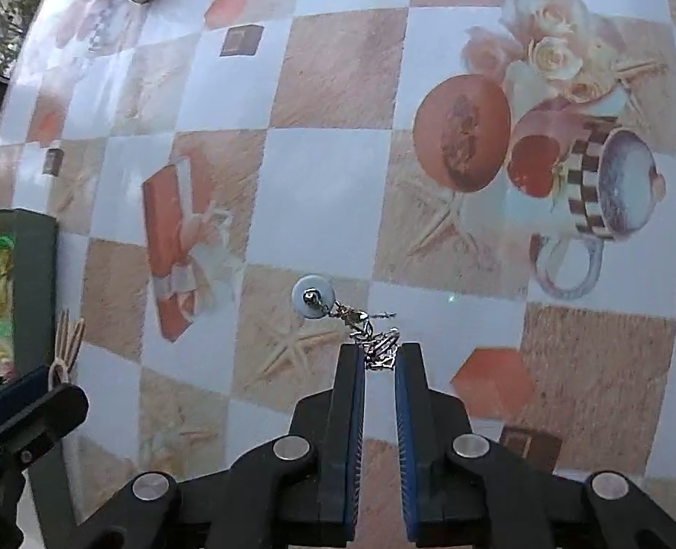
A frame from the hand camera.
Input: How far away does the spot at pixel (202, 379) sit from the point where this was shot?
Output: 22.3 centimeters
Input: How far away does the spot at pixel (254, 364) sit from the point where this was shot?
Output: 21.1 centimeters
Input: How far away does the spot at pixel (112, 446) sit from the point where this was shot?
Output: 25.0 centimeters
